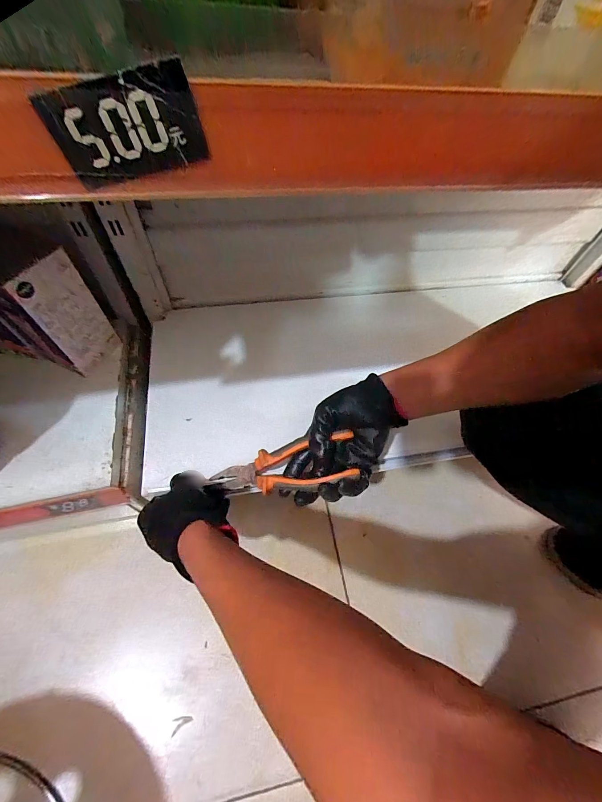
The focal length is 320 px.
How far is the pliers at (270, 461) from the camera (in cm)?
39.6
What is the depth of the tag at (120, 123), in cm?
13.2
